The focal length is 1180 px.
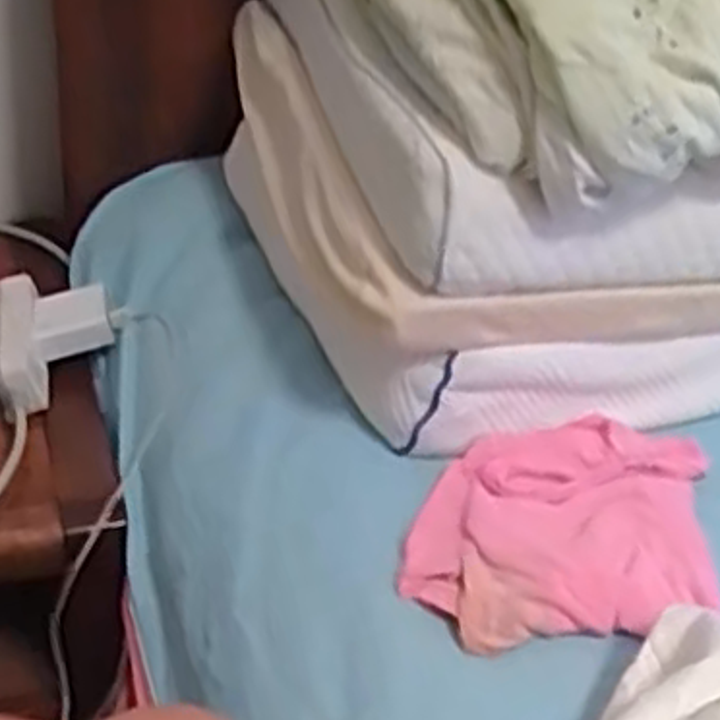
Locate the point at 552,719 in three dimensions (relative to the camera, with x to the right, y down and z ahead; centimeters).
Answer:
(10.9, 20.3, 66.5)

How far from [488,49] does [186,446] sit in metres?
0.33

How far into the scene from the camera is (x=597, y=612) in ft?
2.26

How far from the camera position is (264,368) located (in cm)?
85.8

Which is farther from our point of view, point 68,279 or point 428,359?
point 68,279

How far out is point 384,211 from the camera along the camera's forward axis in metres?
0.73

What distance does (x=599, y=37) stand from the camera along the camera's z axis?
0.65 meters

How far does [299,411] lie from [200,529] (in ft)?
0.36

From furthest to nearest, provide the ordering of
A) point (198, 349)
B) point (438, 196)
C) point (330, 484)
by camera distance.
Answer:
point (198, 349) > point (330, 484) > point (438, 196)

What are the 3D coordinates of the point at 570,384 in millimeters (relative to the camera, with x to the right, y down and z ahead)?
(144, 17, 804)

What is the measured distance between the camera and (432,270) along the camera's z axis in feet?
2.33

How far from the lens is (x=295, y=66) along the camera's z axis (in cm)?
86.6

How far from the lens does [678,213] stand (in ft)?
2.44

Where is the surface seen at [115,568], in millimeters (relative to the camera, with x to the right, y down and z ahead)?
(-174, 148, 843)

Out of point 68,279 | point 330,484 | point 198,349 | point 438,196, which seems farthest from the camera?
point 68,279

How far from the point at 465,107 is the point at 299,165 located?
196 millimetres

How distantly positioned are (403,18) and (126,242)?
0.35 m

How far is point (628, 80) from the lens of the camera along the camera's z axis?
657 mm

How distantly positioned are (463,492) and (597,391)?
0.429 ft

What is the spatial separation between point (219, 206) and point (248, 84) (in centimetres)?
11.3

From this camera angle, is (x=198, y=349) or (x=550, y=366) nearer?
(x=550, y=366)

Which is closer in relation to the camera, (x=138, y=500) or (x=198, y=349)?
(x=138, y=500)

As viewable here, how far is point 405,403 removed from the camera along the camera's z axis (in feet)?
2.57
